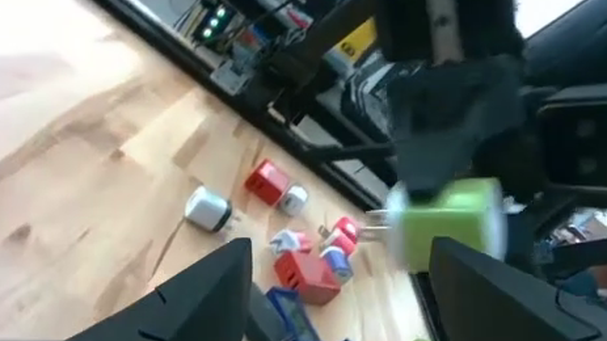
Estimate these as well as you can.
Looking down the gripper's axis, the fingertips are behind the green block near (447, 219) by 0.03m.
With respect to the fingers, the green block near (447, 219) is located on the right.
